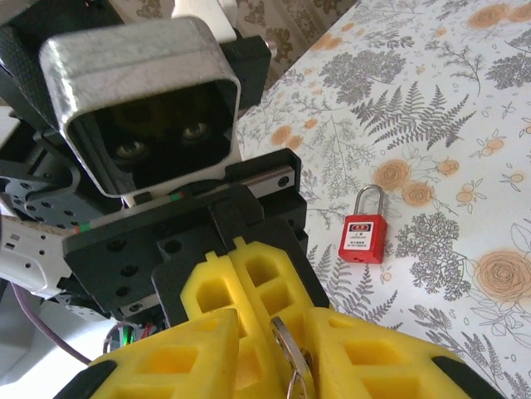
Is the padlock located at (362, 235) left or right of the gripper, and by how much? [m] -> right by 0.093m
what's the forward distance to the padlock located at (362, 235) from the fingertips along the gripper's pointing direction
[m] -> 0.203m
